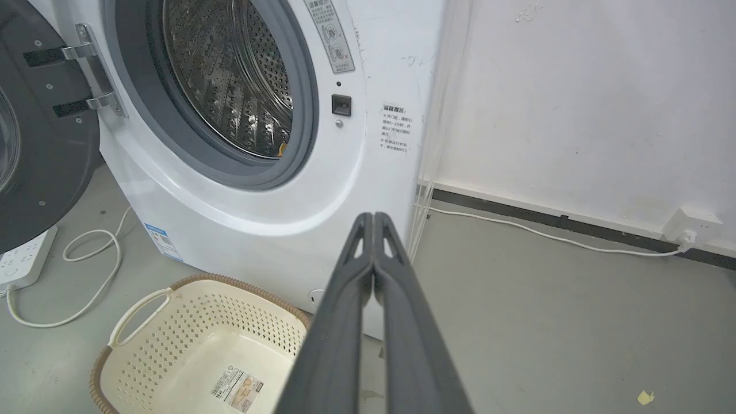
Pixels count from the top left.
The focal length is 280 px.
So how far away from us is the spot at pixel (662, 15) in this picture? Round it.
~52cm.

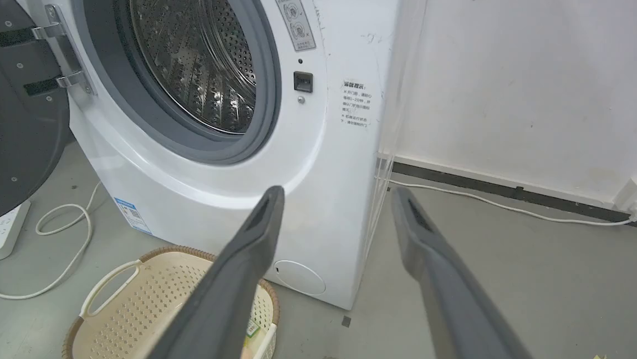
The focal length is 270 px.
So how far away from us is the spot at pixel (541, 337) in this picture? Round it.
~53cm.

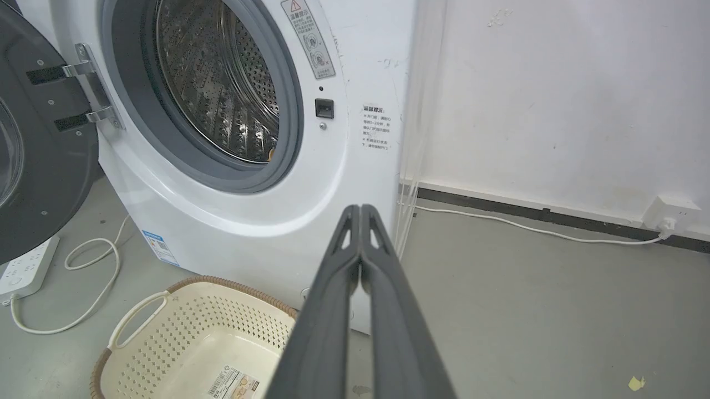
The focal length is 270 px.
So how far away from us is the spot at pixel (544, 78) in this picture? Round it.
~65cm.

